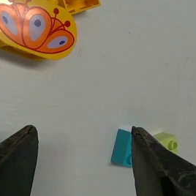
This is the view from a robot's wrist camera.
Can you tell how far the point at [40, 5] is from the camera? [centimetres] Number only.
19.3
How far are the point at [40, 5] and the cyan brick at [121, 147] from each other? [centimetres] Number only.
14.5
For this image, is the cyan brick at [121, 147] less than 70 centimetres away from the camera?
yes
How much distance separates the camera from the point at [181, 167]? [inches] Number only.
3.6
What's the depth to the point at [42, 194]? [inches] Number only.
9.4
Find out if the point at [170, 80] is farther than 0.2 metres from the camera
yes
